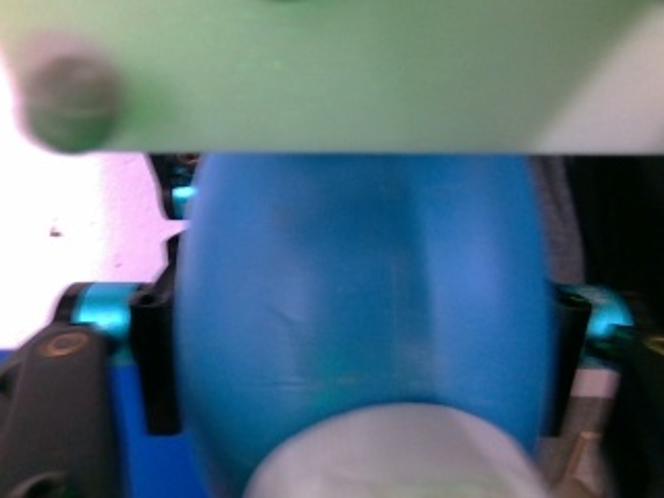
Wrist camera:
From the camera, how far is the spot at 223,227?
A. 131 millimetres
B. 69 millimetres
B
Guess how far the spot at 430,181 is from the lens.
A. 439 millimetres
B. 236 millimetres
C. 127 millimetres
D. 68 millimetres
D
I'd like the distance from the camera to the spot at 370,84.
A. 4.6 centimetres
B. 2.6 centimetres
A
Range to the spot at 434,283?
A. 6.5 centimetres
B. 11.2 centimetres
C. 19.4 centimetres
A
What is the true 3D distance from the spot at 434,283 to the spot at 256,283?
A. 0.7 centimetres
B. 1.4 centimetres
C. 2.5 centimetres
C
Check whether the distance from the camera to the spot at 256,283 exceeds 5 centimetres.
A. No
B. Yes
B
